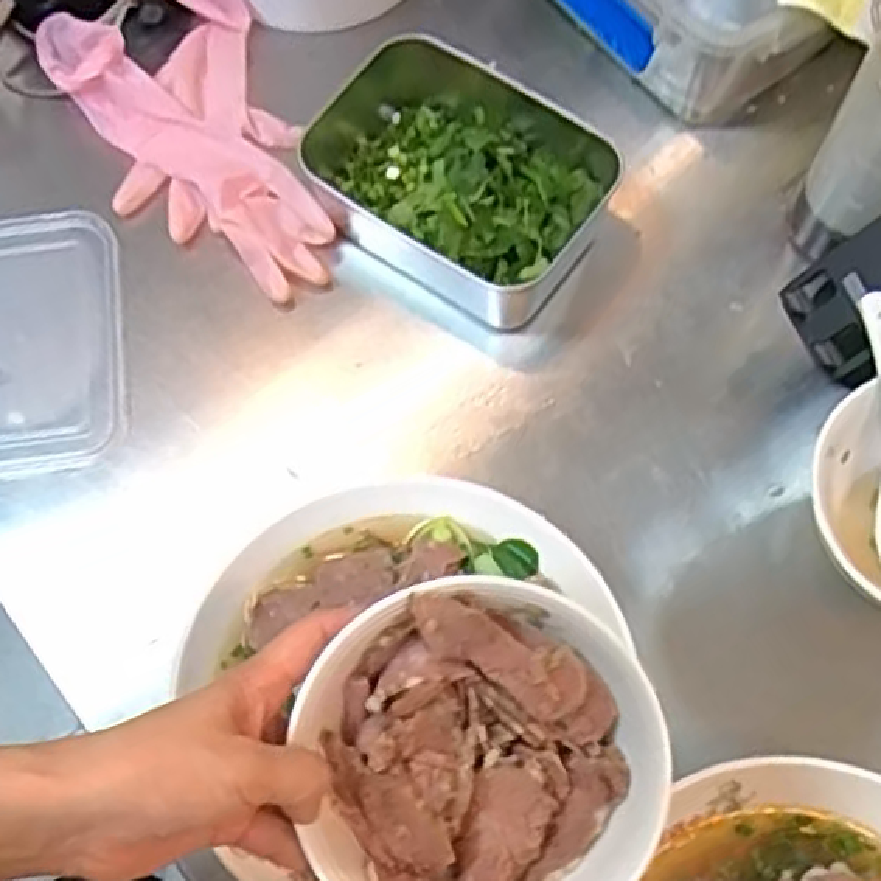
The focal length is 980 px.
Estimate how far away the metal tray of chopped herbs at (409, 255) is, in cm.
63.7
